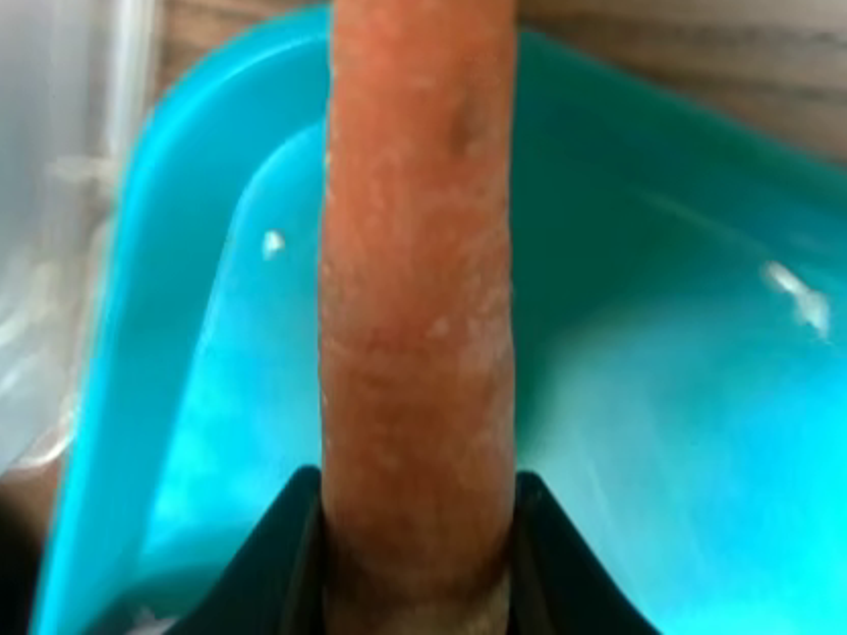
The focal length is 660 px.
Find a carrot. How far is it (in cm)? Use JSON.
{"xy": [418, 349], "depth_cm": 7.1}
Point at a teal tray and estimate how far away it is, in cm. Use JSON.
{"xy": [793, 389], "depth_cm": 10.8}
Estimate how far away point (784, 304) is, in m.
0.10
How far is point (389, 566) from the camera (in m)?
0.07
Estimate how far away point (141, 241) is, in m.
0.12
